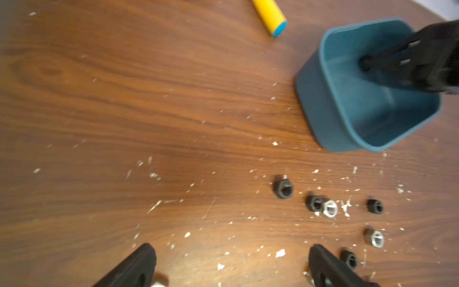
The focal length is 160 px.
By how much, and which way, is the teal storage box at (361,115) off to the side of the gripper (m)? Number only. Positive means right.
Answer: 0.25
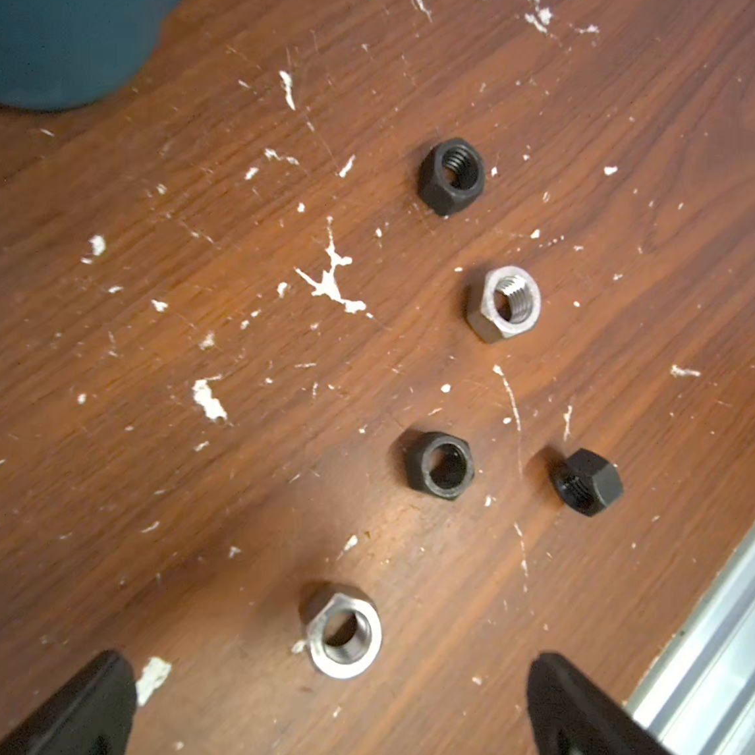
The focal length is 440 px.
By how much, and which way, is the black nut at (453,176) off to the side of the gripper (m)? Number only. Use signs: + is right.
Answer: 0.05
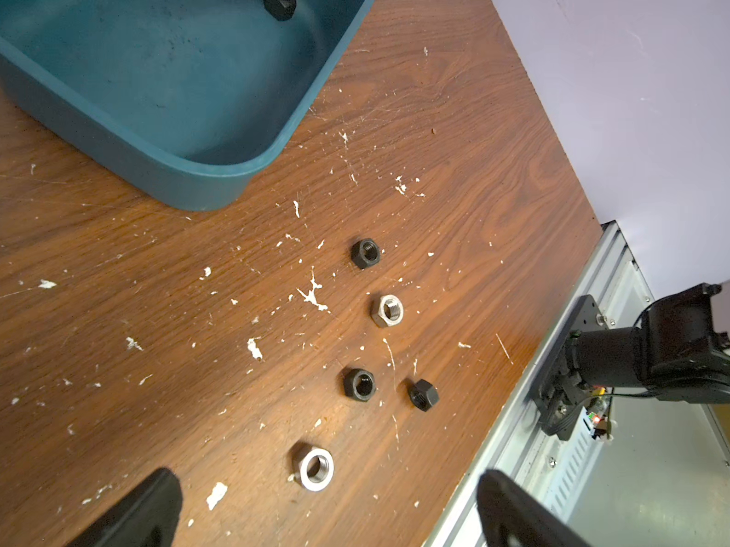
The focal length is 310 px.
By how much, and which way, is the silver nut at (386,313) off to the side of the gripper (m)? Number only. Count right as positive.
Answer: 0.05
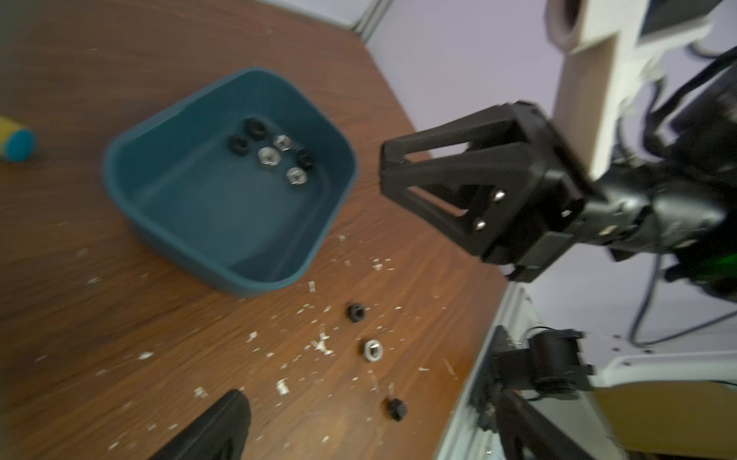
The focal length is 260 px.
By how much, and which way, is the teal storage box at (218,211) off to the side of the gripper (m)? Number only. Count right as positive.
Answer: -0.16
